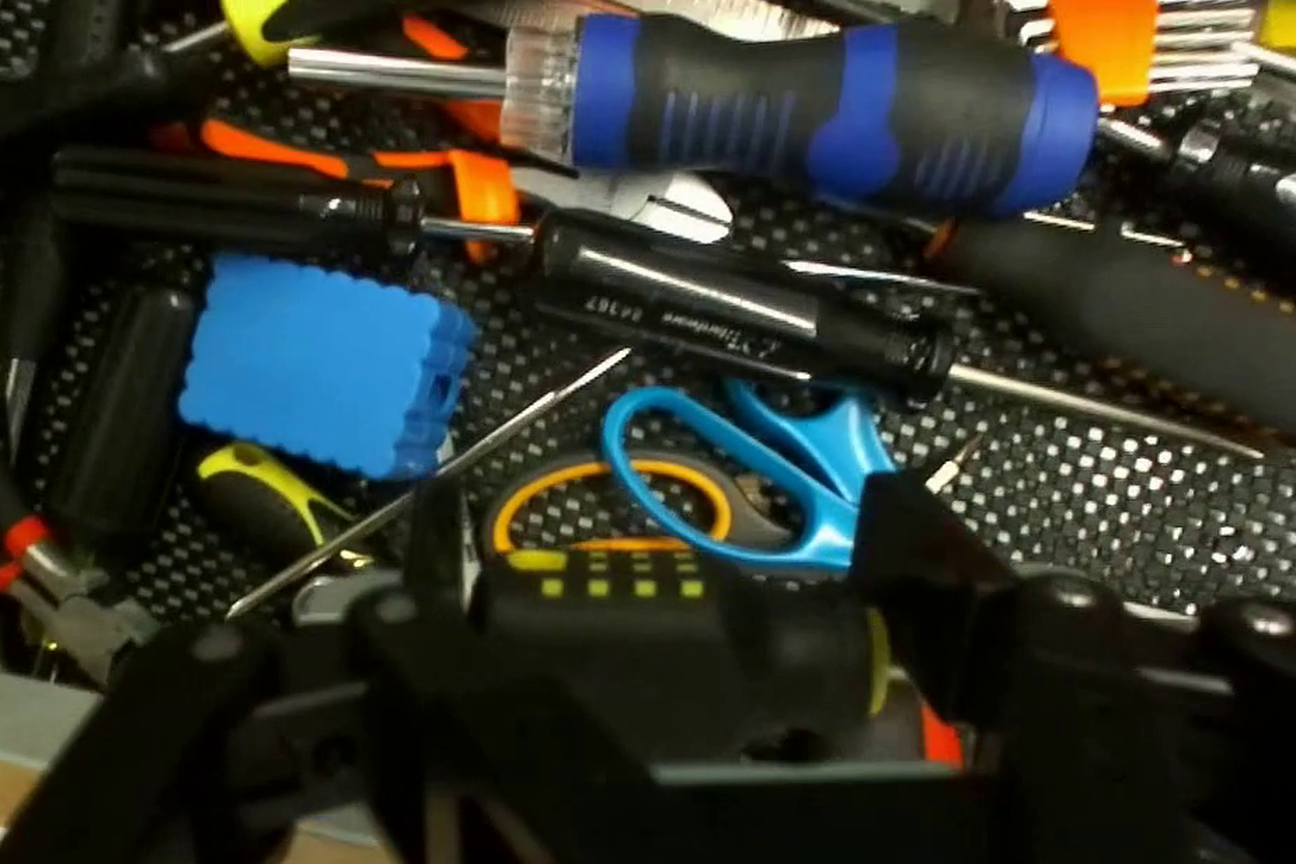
Prompt: Can you tell whether the blue block is broader than 3 cm?
Response: yep

Prompt: I'd like the real length of the blue block, please.
Response: roughly 7.4 cm

Prompt: Seen from the camera, which is farther off, the screwdriver at x=948, y=132 or the blue block?
Response: the blue block

